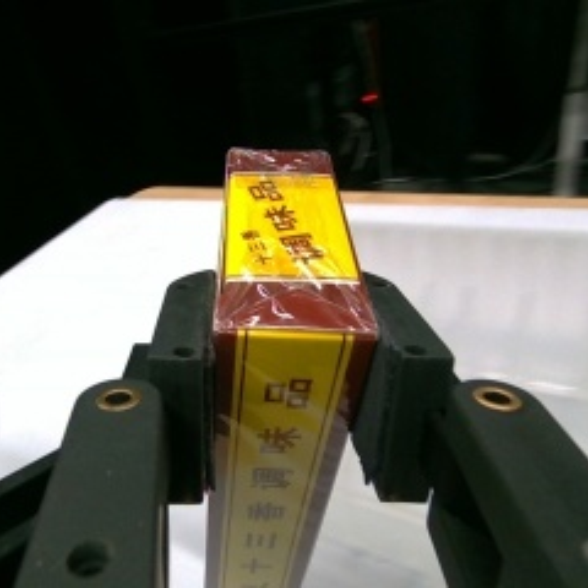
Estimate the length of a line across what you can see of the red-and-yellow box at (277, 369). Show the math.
Physical size ≈ 2.2 cm
Endpoints: (217, 368), (367, 372)
Size in pixels = √((367 − 217)² + (372 − 368)²) = 150 px
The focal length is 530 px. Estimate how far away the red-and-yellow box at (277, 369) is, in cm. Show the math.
Depth = focal length × physical size / size in pixels = 530 × 2.2 / 150 = 7.8 cm
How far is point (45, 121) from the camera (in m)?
1.255
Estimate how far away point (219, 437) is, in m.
0.088
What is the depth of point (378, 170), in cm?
205.9
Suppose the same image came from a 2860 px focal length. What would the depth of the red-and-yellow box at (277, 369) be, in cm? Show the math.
Depth = focal length × physical size / size in pixels = 2860 × 2.2 / 150 = 41.9 cm
